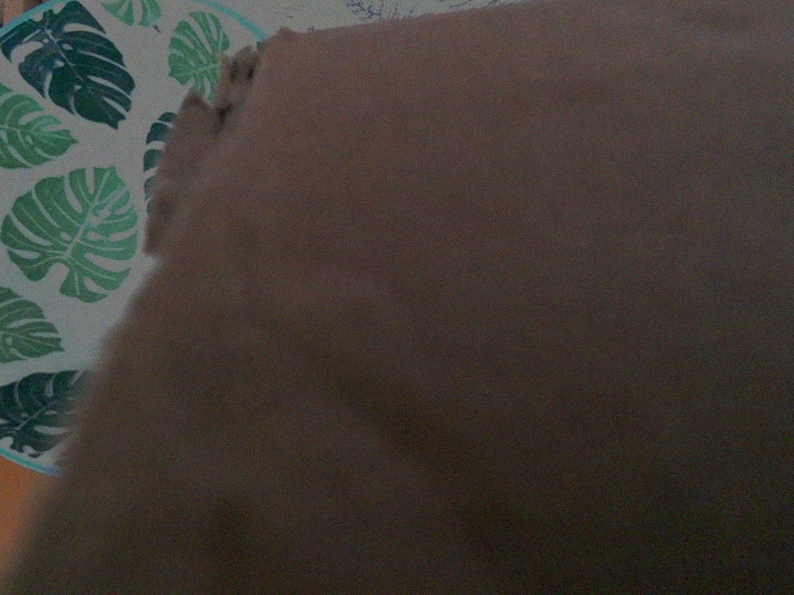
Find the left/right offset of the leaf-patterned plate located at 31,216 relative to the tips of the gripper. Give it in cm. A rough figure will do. Left: 11 centimeters.
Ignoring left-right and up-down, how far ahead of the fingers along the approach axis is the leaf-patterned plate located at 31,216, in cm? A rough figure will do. About 9 centimeters.
